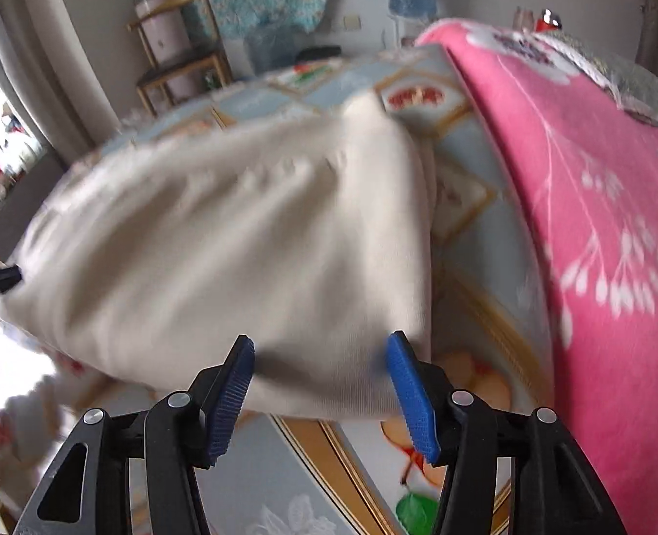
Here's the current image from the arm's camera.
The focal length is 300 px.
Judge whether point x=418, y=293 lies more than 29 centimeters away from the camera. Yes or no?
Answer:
no
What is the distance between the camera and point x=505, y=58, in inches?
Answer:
12.1 inches
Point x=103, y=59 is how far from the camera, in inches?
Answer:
36.9 inches
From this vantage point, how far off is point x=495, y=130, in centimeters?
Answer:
26.4 centimeters
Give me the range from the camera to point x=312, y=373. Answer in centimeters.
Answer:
13.3 centimeters
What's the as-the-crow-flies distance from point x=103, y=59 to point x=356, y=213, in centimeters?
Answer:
177.3 centimeters
